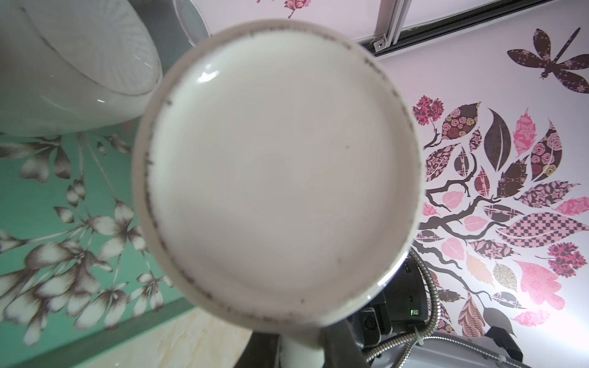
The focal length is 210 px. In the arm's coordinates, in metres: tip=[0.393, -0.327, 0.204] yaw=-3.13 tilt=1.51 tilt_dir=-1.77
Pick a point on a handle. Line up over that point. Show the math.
Handle: pixel (302, 351)
Going straight down, the gripper lands at: (19, 334)
Error right in the image ≈ -0.011 m (measured parallel to the ground, though from here the point appears right of the landing spot)
Error up in the image ≈ -0.023 m
Image right, in the arm's axes = (cos(yaw), sin(yaw)) = (cos(-3.13), sin(-3.13)) = (-1.000, -0.012)
Image up, in the arm's axes = (-sin(yaw), cos(yaw)) = (0.012, -1.000)
Move = error right * image right + error up * image up = -0.011 * (-1.000, -0.012) + (-0.023) * (0.012, -1.000) = (0.011, 0.023) m
New position = tip + move = (0.393, -0.327) + (0.011, 0.023) = (0.404, -0.304) m
Length of the move = sqrt(0.011^2 + 0.023^2) = 0.025 m
Already lined up (within 0.02 m)? 0.025 >= 0.02, so no
